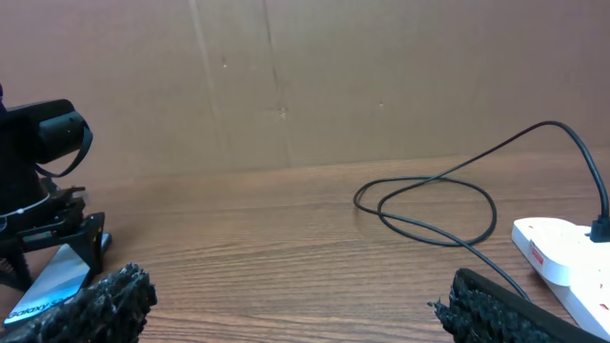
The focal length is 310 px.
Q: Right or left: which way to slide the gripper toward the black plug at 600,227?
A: right
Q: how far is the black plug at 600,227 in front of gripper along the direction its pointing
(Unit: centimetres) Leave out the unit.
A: 15.4
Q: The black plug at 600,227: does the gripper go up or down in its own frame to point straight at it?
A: down
